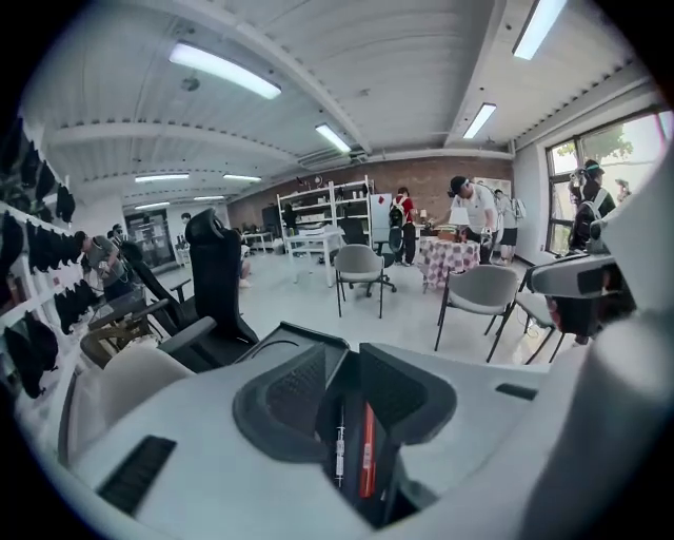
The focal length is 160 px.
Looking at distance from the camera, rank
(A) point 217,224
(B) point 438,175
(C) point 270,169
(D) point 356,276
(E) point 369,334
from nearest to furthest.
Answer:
(A) point 217,224, (E) point 369,334, (D) point 356,276, (B) point 438,175, (C) point 270,169

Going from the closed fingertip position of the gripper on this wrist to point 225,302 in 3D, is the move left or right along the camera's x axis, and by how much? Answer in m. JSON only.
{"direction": "left", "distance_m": 0.544}

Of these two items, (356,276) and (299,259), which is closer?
(356,276)

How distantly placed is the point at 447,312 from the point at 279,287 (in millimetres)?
2398

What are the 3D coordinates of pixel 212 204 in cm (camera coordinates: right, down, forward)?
(-432.0, -210.6, 432.1)

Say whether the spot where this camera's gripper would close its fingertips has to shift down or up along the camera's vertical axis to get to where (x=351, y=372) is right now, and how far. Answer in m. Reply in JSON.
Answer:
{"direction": "down", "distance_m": 0.112}

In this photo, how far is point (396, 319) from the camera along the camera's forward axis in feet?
5.012

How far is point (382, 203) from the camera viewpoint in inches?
141.03

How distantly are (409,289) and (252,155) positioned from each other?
4.397 metres

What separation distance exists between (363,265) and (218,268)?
1.039 m

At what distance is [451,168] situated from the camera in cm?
313.6

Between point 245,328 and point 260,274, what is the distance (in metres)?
2.785

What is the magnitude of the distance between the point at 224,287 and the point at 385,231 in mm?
3605

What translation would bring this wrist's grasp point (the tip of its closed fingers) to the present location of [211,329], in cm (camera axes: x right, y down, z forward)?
(-44.9, 16.4, 32.5)

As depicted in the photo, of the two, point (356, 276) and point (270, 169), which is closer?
point (356, 276)

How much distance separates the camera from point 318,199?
4331mm

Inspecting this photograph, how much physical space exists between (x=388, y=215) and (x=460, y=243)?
2.378m

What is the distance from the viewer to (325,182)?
13.665 ft

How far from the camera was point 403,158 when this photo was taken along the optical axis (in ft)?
11.201

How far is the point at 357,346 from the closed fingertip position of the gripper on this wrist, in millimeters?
1306

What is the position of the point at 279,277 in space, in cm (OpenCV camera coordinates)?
(-116.3, 22.6, 294.8)

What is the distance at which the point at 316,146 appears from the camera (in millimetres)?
3294

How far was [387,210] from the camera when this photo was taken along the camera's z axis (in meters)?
3.591

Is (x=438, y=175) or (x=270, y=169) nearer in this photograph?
(x=438, y=175)

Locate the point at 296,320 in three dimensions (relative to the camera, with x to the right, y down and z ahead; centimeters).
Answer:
(-47.9, 59.5, 166.7)

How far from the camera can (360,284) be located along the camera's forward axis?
7.853 feet

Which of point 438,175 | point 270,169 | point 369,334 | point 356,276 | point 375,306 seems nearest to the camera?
point 369,334
